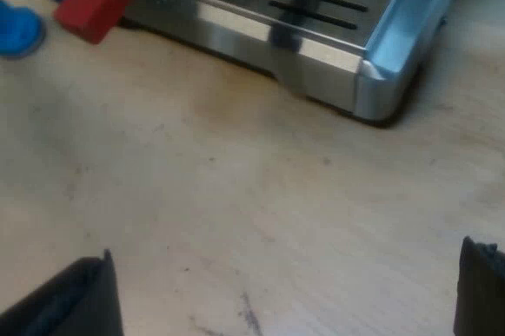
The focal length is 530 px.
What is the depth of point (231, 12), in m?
0.375
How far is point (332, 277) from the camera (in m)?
0.339
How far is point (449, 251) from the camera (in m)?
0.332
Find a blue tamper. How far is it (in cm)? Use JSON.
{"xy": [16, 29], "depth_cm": 45.0}
